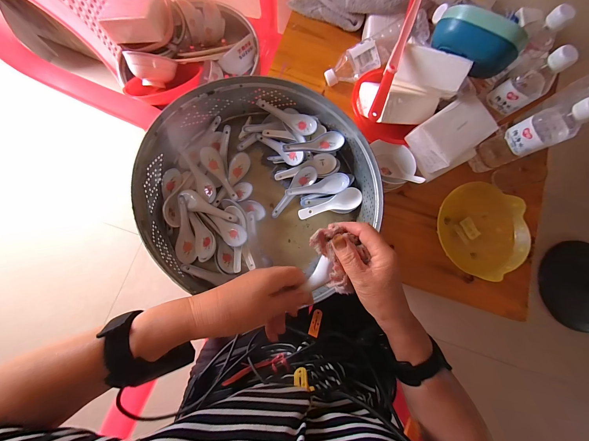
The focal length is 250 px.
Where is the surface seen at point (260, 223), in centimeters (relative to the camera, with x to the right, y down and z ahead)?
(-6.8, 0.6, 49.9)

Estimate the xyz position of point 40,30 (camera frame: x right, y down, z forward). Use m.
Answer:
(-1.037, -0.778, 1.019)

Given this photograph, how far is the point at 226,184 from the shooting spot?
0.49 m

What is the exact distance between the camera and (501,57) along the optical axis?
40.1 cm

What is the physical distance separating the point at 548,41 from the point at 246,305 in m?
0.65

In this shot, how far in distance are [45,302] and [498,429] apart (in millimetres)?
2413

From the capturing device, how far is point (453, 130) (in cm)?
43.9

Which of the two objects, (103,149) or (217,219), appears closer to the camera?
(217,219)

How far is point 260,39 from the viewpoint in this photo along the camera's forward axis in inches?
27.91

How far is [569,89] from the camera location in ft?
1.45

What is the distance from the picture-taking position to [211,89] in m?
0.44

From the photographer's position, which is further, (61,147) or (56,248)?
(61,147)

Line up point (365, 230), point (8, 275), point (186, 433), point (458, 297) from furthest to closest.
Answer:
1. point (8, 275)
2. point (458, 297)
3. point (365, 230)
4. point (186, 433)

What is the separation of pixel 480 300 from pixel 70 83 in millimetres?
913

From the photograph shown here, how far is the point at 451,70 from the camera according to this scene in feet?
1.40

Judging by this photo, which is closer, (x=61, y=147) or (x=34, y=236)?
(x=34, y=236)

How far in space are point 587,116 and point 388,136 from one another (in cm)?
27.3

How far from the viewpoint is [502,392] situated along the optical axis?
1438mm

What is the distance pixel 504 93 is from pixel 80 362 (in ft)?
2.31

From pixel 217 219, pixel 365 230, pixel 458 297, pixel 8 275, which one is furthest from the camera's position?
pixel 8 275

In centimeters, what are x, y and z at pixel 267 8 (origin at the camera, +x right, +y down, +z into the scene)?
(-7.4, -57.8, 68.0)

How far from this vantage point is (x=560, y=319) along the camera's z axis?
53.31 inches

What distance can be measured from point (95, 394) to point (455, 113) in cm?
63.3
